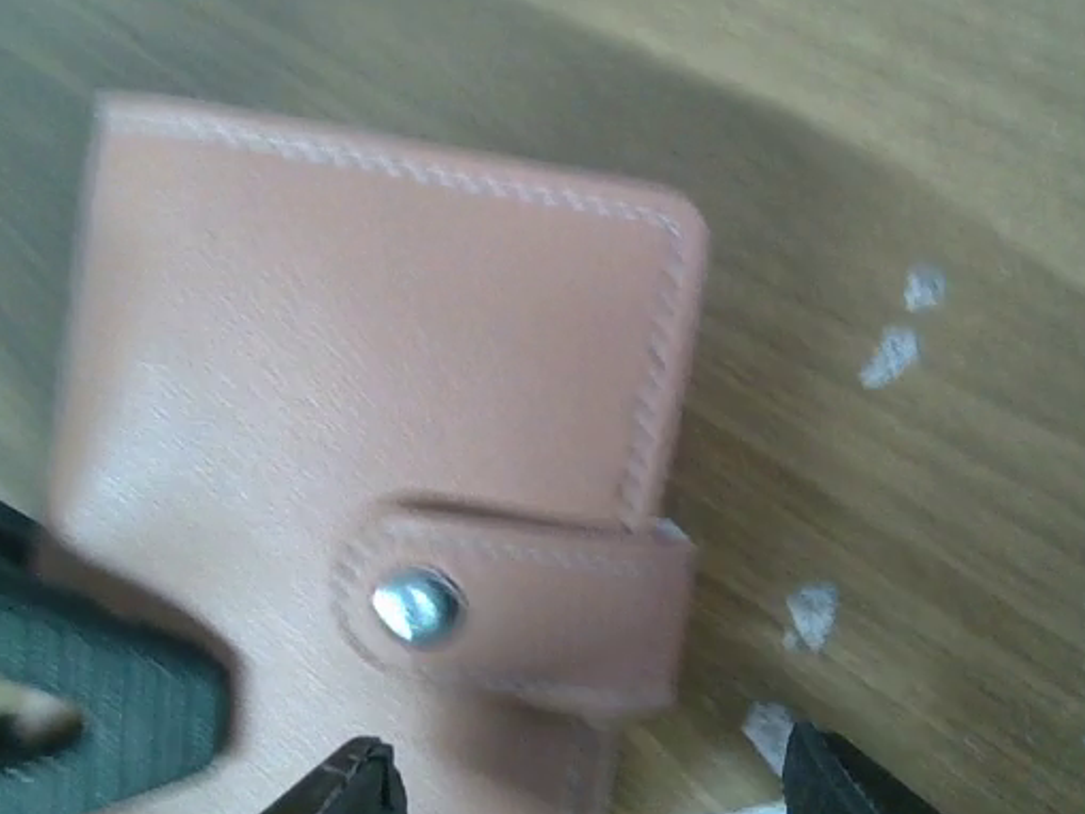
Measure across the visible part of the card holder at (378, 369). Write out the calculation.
Physical size ~ 8.1 cm
Edges: (48, 507), (688, 588)
Apparent size = sqrt((688 - 48)**2 + (588 - 507)**2) = 645 px
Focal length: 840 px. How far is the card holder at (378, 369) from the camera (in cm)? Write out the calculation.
Depth = focal length * physical size / apparent size = 840 * 8.1 / 645 = 10.5 cm
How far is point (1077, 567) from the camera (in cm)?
10.8
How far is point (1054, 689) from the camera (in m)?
0.11
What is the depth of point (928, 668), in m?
0.12
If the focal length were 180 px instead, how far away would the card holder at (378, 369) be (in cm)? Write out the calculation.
Depth = focal length * physical size / apparent size = 180 * 8.1 / 645 = 2.3 cm
